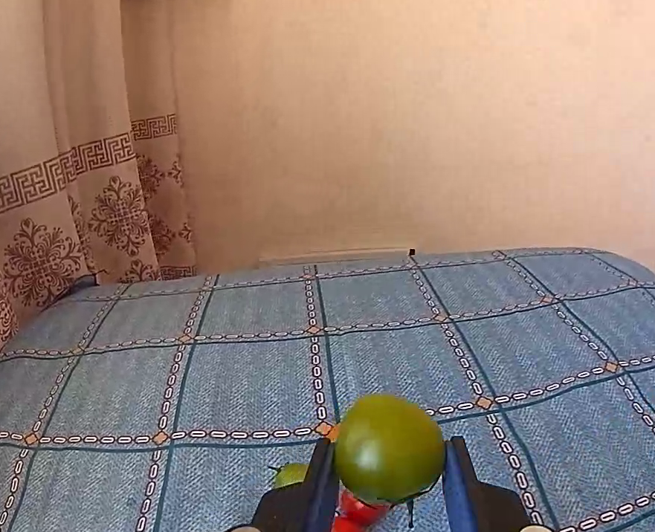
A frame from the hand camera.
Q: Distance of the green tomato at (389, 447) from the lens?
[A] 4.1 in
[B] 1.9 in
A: [A]
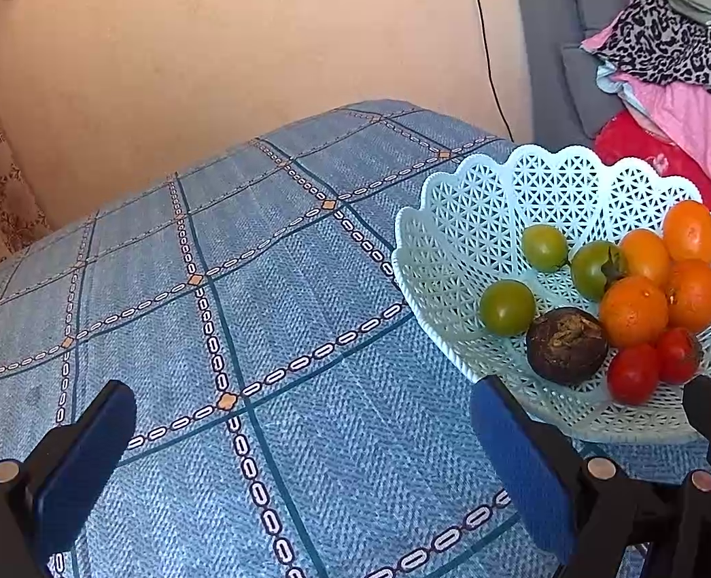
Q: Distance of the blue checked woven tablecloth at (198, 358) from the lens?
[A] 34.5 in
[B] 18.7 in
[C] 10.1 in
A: [C]
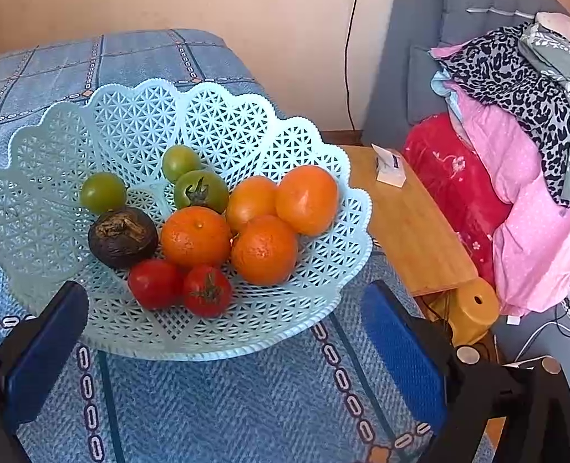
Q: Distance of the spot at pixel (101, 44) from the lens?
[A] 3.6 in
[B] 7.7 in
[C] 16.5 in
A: [C]
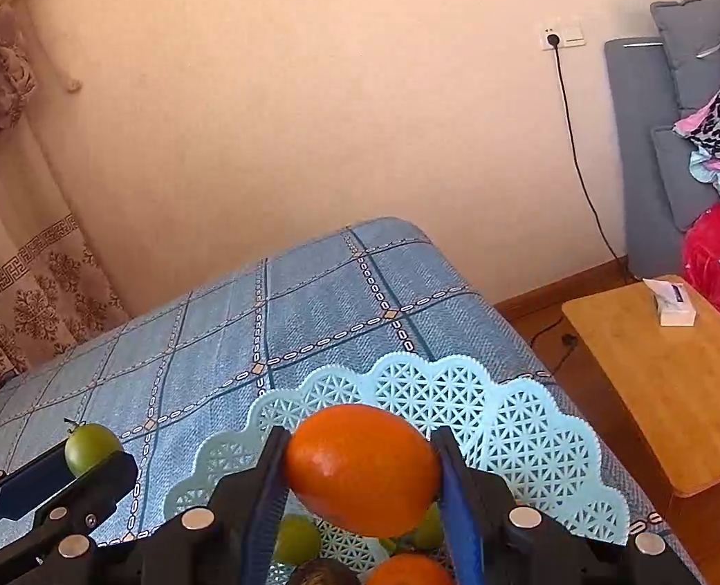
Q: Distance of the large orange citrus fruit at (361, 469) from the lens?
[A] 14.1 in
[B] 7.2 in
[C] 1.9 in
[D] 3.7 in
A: [D]
